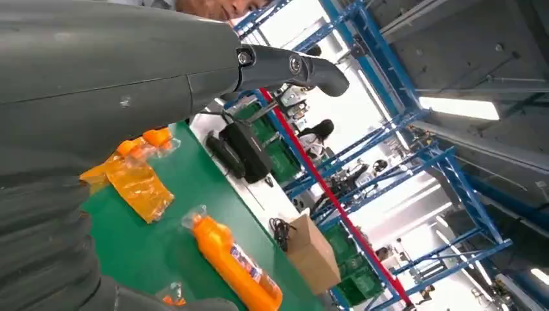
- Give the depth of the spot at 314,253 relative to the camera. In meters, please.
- Estimated at 0.917m.
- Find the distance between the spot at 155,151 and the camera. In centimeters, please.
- Somewhere near 62.1cm.
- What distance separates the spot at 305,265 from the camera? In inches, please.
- Depth: 36.5in.
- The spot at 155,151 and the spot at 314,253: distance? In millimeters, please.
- Around 595mm.
